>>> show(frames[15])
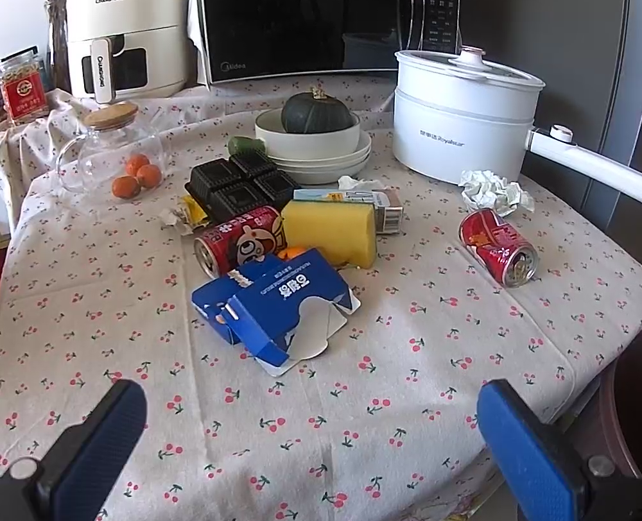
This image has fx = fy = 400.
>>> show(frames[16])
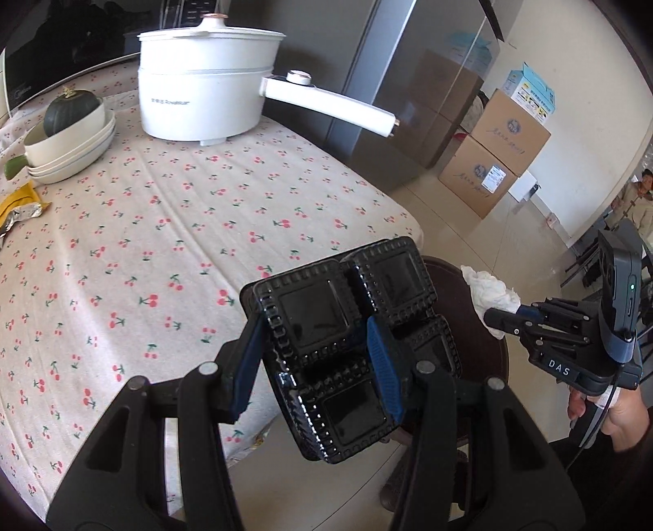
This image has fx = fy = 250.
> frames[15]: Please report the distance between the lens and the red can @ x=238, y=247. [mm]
367
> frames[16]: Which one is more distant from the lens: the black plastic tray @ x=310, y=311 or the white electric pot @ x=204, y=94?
white electric pot
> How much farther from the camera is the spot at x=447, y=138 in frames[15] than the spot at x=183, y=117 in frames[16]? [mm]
235
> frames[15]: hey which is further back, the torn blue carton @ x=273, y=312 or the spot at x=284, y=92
spot at x=284, y=92
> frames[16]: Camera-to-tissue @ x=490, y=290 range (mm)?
184
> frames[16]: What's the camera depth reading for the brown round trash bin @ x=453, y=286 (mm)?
345
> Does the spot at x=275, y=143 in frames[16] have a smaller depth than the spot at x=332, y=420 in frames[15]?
No
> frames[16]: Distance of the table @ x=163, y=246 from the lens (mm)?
204
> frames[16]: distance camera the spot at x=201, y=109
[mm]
267
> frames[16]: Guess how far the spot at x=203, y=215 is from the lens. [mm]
239
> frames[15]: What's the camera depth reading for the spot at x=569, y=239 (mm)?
452
